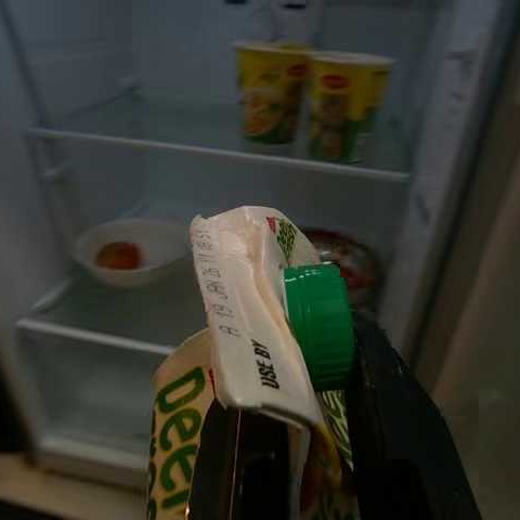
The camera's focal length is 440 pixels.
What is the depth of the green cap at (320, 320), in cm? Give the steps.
Real size ~ 2.6 cm
Endpoints: (312, 264), (331, 390)
Size in the image = sqrt((331 - 312)**2 + (390 - 264)**2) = 127 px
Distance from the camera = focal length * real size / size in the image = 440 * 2.6 / 127 = 9.0 cm
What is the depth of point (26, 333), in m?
0.539
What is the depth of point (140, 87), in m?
0.718
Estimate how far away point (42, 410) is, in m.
0.599
